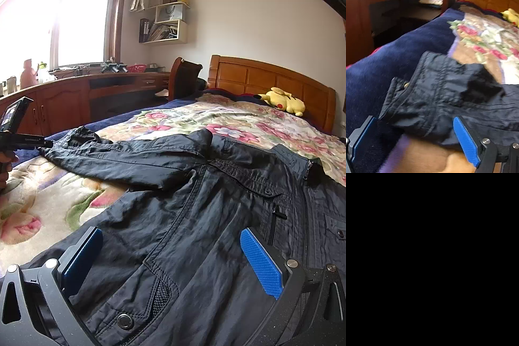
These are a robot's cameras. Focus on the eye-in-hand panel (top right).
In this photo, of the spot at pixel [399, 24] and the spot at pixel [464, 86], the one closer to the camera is the spot at pixel [464, 86].
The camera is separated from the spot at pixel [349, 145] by 2.2 in.
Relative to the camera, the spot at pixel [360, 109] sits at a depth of 4.2 in.
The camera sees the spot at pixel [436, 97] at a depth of 5.4 in.
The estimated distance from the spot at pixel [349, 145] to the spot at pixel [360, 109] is 2.3 in.
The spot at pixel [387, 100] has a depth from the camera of 4.7 in.
